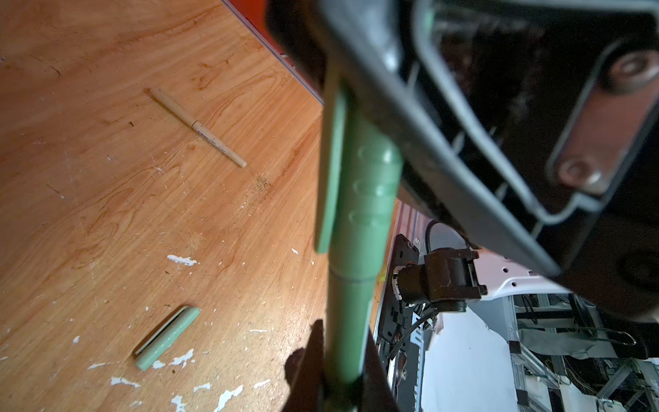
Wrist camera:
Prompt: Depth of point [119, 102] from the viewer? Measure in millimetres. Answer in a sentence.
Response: Point [119, 102] has a depth from the camera of 270 mm.

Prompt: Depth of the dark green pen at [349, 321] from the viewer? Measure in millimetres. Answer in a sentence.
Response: The dark green pen at [349, 321] has a depth from the camera of 58 mm.

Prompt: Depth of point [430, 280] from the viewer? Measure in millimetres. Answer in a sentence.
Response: Point [430, 280] has a depth from the camera of 352 mm.

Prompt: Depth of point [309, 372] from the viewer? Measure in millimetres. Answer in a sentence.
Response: Point [309, 372] has a depth from the camera of 66 mm.

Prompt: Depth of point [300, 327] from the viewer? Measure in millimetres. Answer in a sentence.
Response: Point [300, 327] has a depth from the camera of 310 mm.

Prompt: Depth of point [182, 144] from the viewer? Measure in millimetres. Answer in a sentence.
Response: Point [182, 144] has a depth from the camera of 296 mm.

